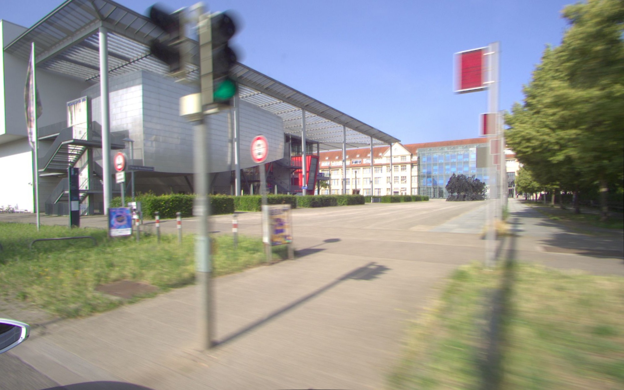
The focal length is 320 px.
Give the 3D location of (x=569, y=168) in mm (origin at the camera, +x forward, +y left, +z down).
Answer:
(15101, -12180, -1488)

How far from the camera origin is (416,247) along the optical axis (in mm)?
8842

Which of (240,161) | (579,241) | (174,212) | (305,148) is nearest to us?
(579,241)

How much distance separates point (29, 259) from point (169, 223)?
35.5 ft

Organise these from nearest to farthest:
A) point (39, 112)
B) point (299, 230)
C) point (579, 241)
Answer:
point (579, 241) < point (299, 230) < point (39, 112)

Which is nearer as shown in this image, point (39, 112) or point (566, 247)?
point (566, 247)

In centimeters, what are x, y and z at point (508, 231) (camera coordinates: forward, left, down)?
(1025, -629, 95)

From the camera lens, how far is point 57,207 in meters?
28.6

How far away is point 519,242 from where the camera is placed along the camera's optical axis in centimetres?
921

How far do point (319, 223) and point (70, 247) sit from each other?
10.2 metres

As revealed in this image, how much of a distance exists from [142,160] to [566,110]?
3362cm

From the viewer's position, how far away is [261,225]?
15.4 m

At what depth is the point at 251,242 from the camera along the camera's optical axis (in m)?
8.50

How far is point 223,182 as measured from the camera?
60.2m

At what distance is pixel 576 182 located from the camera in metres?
17.9

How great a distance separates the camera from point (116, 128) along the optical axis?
112 feet

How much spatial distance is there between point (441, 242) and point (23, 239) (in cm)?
1361

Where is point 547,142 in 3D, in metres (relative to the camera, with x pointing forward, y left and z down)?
(14.08, -10.38, -2.50)

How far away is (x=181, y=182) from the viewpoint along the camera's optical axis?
52.6 meters

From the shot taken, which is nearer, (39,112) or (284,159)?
(39,112)

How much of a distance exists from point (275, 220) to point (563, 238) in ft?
28.9

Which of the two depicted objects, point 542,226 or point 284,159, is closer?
point 542,226

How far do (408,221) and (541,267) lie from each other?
11.7 metres
